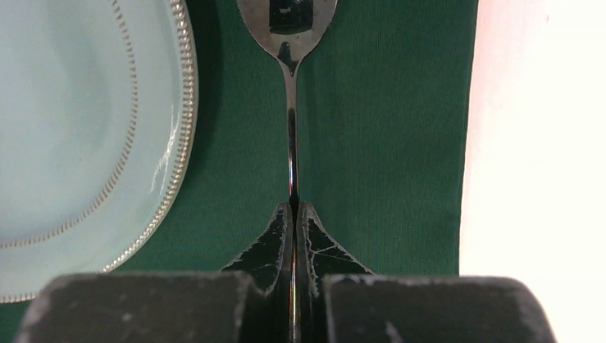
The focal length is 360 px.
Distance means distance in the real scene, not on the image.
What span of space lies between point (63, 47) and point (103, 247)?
3.61 inches

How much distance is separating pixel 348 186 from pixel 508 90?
87 mm

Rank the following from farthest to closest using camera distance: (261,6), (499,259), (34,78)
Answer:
(499,259), (34,78), (261,6)

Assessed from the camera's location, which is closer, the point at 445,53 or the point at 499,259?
the point at 445,53

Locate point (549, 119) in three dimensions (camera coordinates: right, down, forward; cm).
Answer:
(11.8, -2.5, 17.0)

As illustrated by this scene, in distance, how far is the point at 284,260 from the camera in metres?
0.085

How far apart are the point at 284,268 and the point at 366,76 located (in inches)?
4.17

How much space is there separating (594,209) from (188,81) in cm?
21.1

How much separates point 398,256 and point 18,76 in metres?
0.196

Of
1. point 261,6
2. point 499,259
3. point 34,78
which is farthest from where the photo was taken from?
point 499,259

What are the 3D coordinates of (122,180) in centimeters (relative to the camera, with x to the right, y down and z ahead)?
(-8.3, 0.4, 16.1)

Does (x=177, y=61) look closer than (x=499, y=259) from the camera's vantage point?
Yes

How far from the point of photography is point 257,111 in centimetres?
16.3

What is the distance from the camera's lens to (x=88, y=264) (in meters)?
0.169

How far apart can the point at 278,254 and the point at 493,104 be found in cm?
13.4

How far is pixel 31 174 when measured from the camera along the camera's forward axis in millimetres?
166

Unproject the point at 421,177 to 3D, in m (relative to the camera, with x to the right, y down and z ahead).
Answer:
(0.057, 0.003, 0.171)

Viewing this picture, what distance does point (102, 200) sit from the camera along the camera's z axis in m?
0.165

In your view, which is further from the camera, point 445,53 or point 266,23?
point 445,53

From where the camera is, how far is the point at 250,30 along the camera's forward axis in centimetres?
12.9

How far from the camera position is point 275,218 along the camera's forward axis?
0.120 metres

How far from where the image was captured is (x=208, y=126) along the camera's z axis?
0.165 m

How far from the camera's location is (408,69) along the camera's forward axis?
15.7 cm
